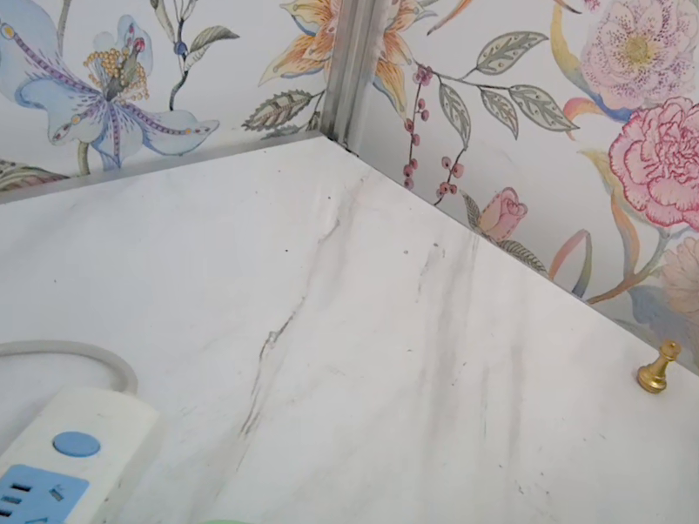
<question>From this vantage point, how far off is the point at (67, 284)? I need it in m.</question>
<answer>0.462 m</answer>
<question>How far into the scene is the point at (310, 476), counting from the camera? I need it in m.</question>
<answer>0.364 m</answer>
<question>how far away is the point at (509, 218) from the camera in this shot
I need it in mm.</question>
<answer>713 mm</answer>
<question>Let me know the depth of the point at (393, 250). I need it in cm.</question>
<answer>59.0 cm</answer>
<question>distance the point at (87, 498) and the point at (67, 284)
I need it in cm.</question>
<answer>19.2 cm</answer>
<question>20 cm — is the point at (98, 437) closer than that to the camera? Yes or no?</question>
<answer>no</answer>
